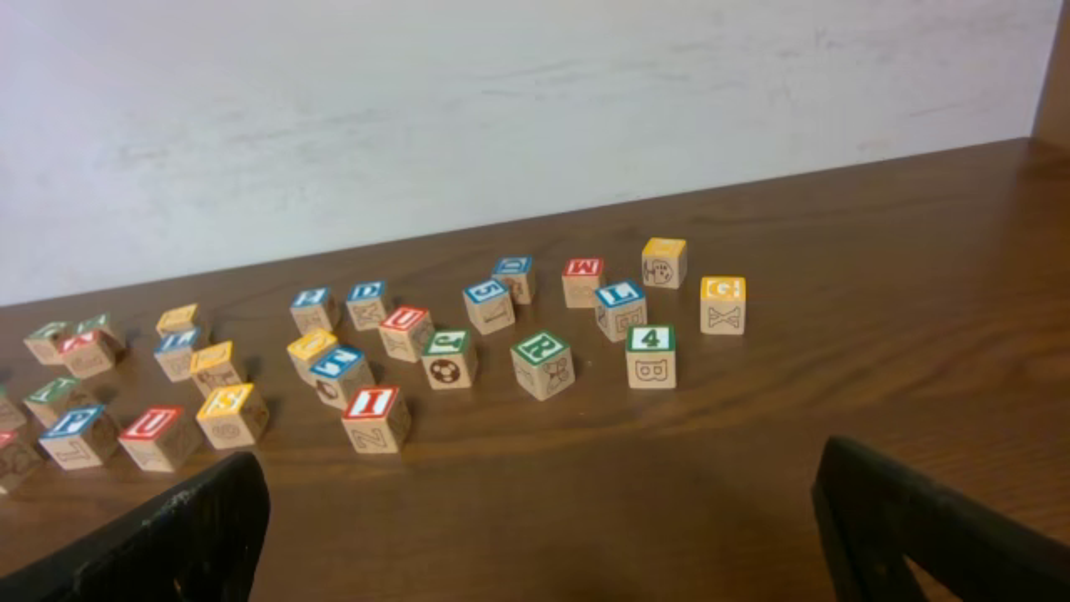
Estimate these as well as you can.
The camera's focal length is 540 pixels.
**Question:** With pixel rows counted downward from the top edge, which has the smaller row number, the yellow-topped cube at (x=666, y=249) or the wooden cube at (x=231, y=417)?
Options: the wooden cube | the yellow-topped cube
**Answer:** the yellow-topped cube

**Question:** To stack the block at (x=544, y=368) on top of the wooden cube at (x=231, y=417), which way across the picture must the block at (x=544, y=368) be moved, left or right?
Options: left | right
**Answer:** left

**Question:** If someone said the wooden cube at (x=231, y=417) is to the right of the yellow-topped cube at (x=666, y=249) in this photo, would they be right?
Options: no | yes
**Answer:** no

**Question:** Scanning this photo from top to bottom, which do you reach first, the wooden cube at (x=231, y=417) or the yellow-topped cube at (x=666, y=249)?
Options: the wooden cube | the yellow-topped cube
**Answer:** the yellow-topped cube

